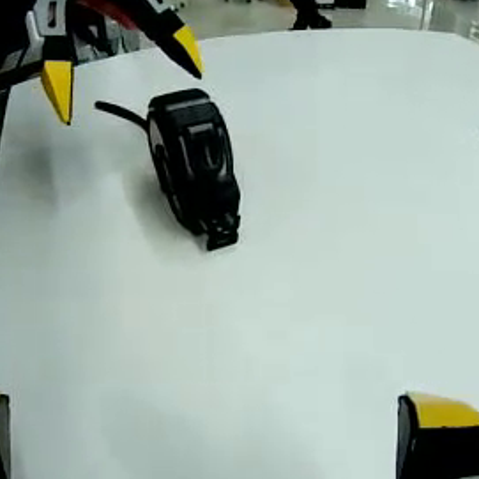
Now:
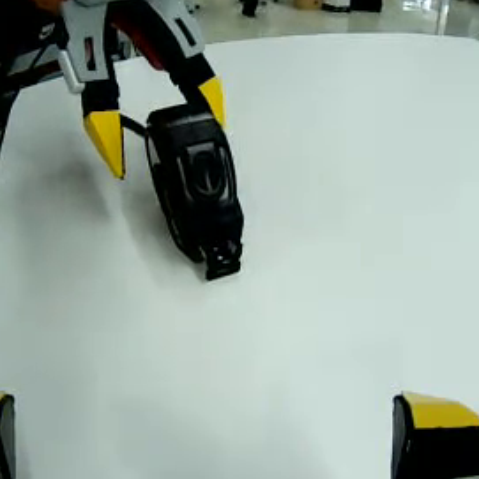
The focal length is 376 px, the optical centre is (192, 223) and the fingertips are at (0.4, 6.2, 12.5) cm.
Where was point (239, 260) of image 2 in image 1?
[237, 231]
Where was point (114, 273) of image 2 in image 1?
[117, 246]
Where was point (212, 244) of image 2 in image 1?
[212, 217]
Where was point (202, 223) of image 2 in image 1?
[202, 197]
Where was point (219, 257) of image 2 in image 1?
[218, 228]
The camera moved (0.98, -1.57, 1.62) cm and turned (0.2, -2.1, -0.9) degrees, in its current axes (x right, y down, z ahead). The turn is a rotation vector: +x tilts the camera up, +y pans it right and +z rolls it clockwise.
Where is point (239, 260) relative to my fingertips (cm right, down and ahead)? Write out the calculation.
In image 1: (237, 231)
Lens distortion: small
Without the rotation = (237, 231) rotated by (-0.2, 2.1, 0.9) degrees = (251, 233)
Parallax in y = 233 - 260 = -27 px
Pixels from centre = 233 - 223 = 10 px
Depth = (focal length · move down - pixels from centre · move ahead) / parallax = (376 · (-1.57) - 10 · 1.62) / (-27) = (-590.32 - 16.2) / (-27) = -606.52 / (-27) = 22.5 cm
Right of the camera = (x - centre x) · depth / focal length = (239 - 192) · 22.5 / 376 = 2.8 cm
Down from the camera = (y - centre y) · depth / focal length = (260 - 223) · 22.5 / 376 = 2.2 cm
From the fingertips = (right, down, depth) - fingertips = (2.8, 2.2, 22.5) - (0.4, 6.2, 12.5) = (2.4, -4.0, 10.0) cm
Would the fingertips close on that exact spot? no
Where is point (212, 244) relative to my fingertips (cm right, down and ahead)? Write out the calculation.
In image 1: (212, 217)
Lens distortion: small
Without the rotation = (212, 217) rotated by (-0.2, 2.1, 0.9) degrees = (226, 219)
Parallax in y = 219 - 244 = -25 px
Pixels from centre = 219 - 223 = -4 px
Depth = (focal length · move down - pixels from centre · move ahead) / parallax = (376 · (-1.57) - (-4) · 1.62) / (-25) = (-590.32 - (-6.48)) / (-25) = -583.84 / (-25) = 23.4 cm
Right of the camera = (x - centre x) · depth / focal length = (212 - 192) · 23.4 / 376 = 1.2 cm
Down from the camera = (y - centre y) · depth / focal length = (244 - 223) · 23.4 / 376 = 1.3 cm
From the fingertips = (right, down, depth) - fingertips = (1.2, 1.3, 23.4) - (0.4, 6.2, 12.5) = (0.8, -4.9, 10.9) cm
Would the fingertips close on that exact spot? no
